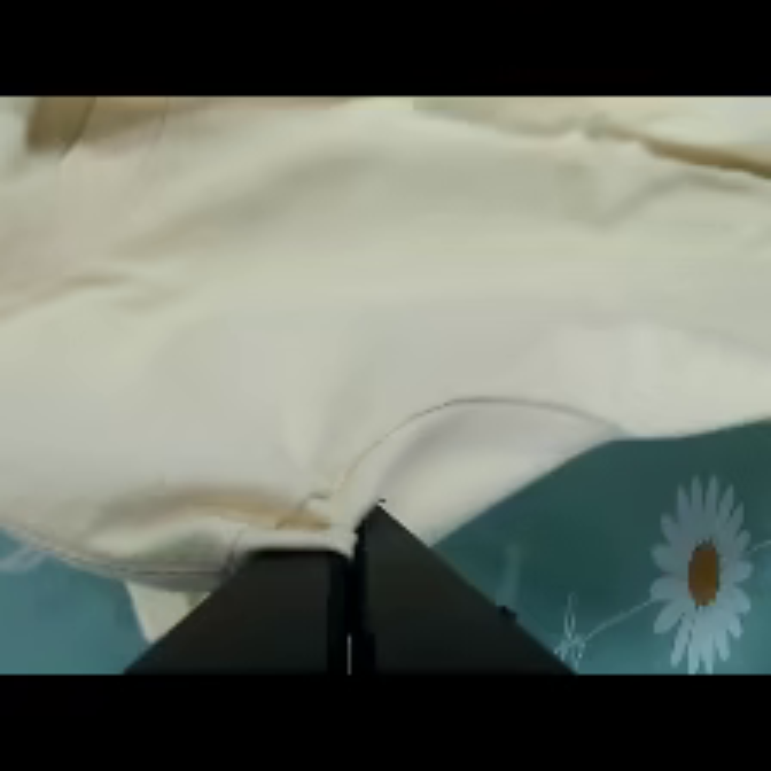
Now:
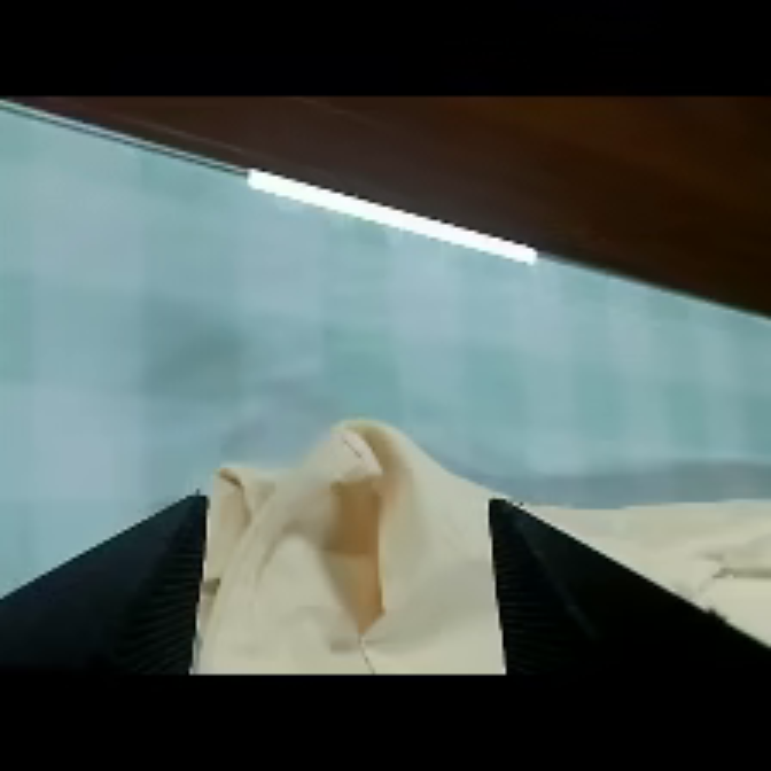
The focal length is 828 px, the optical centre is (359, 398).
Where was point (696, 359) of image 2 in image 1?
out of view
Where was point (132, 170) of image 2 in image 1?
out of view
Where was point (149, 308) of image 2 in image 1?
out of view
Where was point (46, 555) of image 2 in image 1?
out of view
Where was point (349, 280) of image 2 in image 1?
out of view
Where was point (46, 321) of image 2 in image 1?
out of view
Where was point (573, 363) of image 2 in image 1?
out of view
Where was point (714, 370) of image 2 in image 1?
out of view
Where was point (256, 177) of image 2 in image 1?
out of view
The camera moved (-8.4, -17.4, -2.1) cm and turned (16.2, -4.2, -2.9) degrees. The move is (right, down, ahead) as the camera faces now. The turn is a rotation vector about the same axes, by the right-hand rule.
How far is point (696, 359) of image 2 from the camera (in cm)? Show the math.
Match in image 1: out of view, so can't triangulate
Depth by eye ≈ 49.7 cm
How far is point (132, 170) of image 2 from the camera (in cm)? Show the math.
Match in image 1: out of view, so can't triangulate
Depth by eye ≈ 30.8 cm
